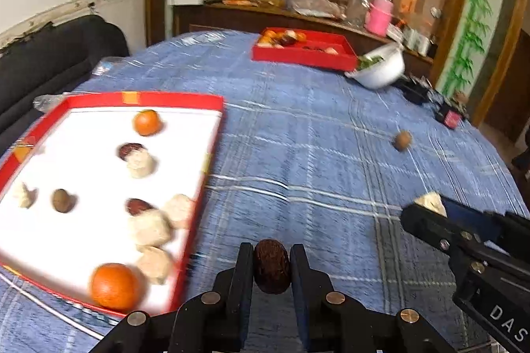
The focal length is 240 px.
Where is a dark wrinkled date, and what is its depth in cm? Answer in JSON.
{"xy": [271, 271], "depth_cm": 10.4}
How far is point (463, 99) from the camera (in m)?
0.36
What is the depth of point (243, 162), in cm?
24.8
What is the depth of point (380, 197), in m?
0.24
